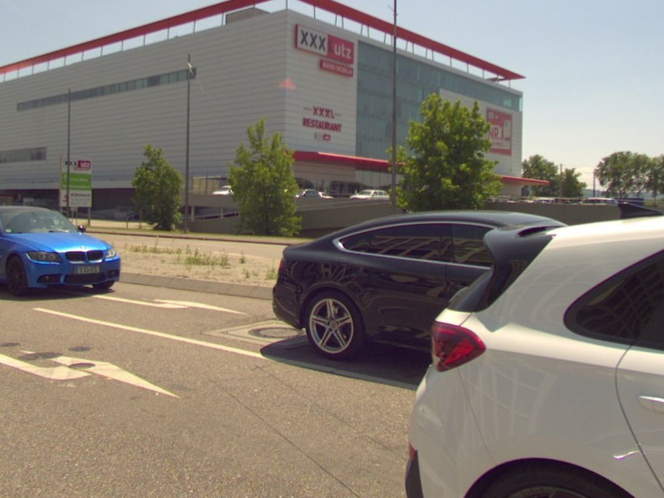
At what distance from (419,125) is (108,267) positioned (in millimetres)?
26017

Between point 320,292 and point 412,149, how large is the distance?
103 ft

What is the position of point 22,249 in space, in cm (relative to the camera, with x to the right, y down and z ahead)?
(-493, 1, 1019)

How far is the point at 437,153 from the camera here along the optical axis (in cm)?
3468

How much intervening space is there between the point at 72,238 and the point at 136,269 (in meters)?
2.60

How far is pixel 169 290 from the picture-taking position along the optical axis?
37.6 ft

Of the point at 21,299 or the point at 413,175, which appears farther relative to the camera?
the point at 413,175

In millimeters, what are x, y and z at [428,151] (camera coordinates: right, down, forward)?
(4865, -4899, 34907)

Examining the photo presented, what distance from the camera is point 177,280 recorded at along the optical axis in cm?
1168

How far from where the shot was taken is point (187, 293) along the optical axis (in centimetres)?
1109

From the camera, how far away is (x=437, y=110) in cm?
3491

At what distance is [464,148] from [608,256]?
3367 cm

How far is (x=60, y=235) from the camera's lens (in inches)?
446

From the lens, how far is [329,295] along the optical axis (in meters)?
6.36

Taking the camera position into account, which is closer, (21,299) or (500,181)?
(21,299)

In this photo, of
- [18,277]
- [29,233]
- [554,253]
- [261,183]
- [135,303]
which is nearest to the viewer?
[554,253]

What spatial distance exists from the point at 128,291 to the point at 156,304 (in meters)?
1.88

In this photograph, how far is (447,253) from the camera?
2670 mm

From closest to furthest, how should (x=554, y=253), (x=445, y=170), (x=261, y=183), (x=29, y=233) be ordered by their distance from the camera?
(x=554, y=253)
(x=29, y=233)
(x=445, y=170)
(x=261, y=183)

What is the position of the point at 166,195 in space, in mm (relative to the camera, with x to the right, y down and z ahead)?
(-12905, -4051, 50797)

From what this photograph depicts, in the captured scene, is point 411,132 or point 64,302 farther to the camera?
point 411,132

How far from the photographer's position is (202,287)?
1123 centimetres

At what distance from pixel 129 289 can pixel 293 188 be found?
33342 mm
